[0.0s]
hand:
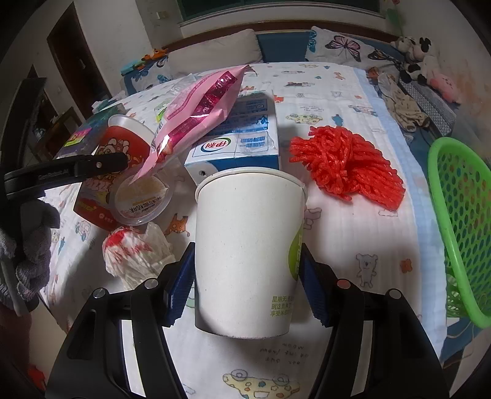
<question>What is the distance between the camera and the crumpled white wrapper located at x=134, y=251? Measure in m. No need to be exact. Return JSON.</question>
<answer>{"estimate_m": 0.11}</answer>
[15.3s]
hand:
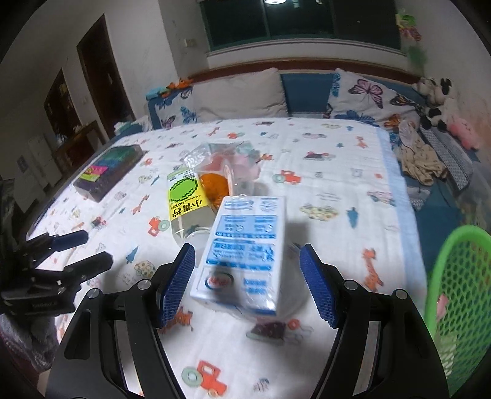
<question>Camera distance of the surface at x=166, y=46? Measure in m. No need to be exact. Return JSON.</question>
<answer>{"estimate_m": 1.12}</answer>
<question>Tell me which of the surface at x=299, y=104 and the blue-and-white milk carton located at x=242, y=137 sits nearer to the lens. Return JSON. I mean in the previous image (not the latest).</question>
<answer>{"estimate": "blue-and-white milk carton located at x=242, y=137"}</answer>
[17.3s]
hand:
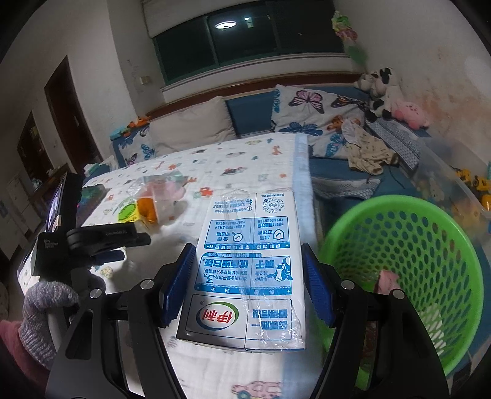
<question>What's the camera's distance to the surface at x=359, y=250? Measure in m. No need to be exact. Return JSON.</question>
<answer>{"estimate_m": 0.27}</answer>
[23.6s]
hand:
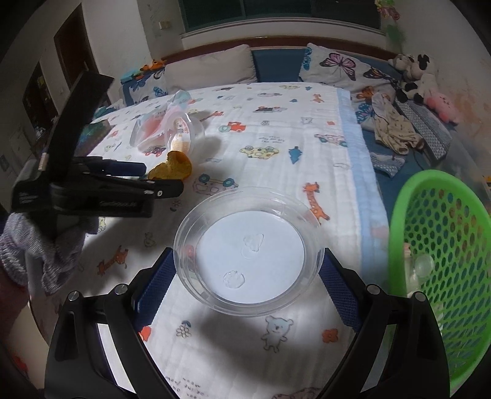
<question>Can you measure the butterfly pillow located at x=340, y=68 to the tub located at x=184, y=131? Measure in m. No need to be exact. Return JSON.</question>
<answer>{"estimate_m": 1.02}</answer>
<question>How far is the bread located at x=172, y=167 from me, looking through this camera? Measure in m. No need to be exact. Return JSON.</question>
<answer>{"estimate_m": 0.20}</answer>
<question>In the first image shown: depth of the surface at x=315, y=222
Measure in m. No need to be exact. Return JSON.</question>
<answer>{"estimate_m": 0.14}</answer>
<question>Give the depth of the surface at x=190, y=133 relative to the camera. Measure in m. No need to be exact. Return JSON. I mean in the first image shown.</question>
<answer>{"estimate_m": 0.12}</answer>
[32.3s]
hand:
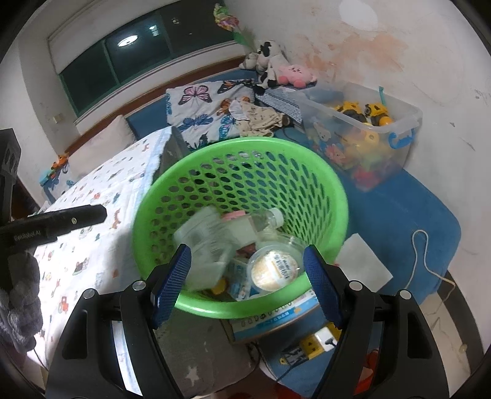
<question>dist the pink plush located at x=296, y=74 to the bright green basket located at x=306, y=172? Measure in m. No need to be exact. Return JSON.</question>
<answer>{"estimate_m": 0.90}</answer>
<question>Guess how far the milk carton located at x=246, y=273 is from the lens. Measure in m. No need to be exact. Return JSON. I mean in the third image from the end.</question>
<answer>{"estimate_m": 0.10}</answer>
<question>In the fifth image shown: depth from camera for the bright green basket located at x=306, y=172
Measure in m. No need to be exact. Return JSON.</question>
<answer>{"estimate_m": 0.26}</answer>
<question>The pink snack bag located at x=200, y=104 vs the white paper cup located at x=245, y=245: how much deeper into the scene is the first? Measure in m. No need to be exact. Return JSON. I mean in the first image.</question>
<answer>{"estimate_m": 0.03}</answer>
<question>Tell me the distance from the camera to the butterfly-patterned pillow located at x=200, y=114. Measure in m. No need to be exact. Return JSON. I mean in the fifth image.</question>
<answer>{"estimate_m": 1.08}</answer>
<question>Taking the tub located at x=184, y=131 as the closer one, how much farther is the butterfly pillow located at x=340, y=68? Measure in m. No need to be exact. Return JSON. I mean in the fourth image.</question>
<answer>{"estimate_m": 0.54}</answer>
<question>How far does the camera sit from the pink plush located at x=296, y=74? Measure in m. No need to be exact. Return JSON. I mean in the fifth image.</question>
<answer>{"estimate_m": 0.86}</answer>
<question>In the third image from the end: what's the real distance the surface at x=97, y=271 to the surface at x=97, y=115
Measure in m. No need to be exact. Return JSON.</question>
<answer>{"estimate_m": 2.01}</answer>
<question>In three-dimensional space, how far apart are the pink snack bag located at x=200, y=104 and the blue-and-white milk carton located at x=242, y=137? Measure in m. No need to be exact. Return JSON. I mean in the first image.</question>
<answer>{"estimate_m": 0.04}</answer>
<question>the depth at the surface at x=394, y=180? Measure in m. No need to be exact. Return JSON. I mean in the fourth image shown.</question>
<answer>{"estimate_m": 0.53}</answer>
